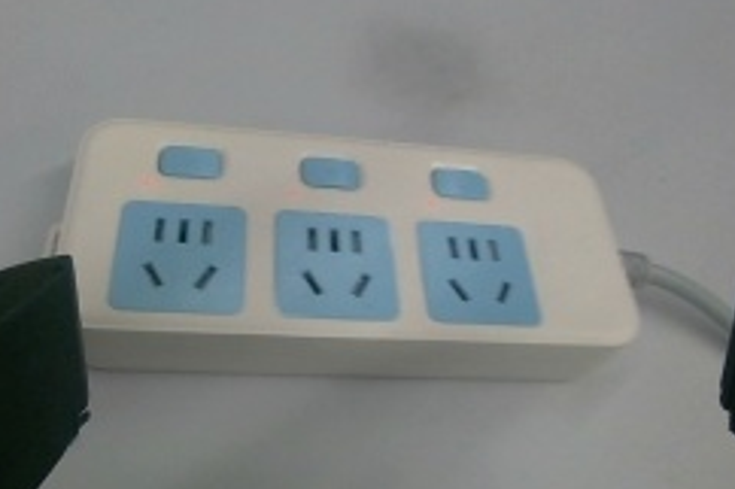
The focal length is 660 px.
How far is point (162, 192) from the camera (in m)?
0.187
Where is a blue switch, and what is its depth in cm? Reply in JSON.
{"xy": [463, 183], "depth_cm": 20.9}
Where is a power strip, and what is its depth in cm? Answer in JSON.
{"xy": [283, 253], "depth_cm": 18.2}
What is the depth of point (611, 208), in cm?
25.7
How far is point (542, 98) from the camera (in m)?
0.285
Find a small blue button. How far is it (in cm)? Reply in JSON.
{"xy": [189, 162], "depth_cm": 19.3}
